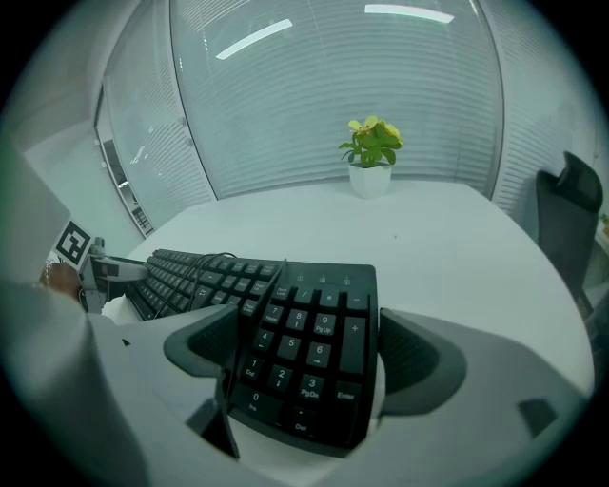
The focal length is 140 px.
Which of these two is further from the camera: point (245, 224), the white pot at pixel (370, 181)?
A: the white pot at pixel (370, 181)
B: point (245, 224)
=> B: point (245, 224)
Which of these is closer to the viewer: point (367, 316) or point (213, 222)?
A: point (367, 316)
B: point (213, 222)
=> A: point (367, 316)
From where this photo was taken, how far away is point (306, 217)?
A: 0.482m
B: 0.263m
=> B: 0.263m
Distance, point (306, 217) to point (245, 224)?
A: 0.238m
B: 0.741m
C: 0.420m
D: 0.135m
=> D: 0.135m
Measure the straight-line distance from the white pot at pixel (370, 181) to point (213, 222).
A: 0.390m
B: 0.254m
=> A: 0.390m
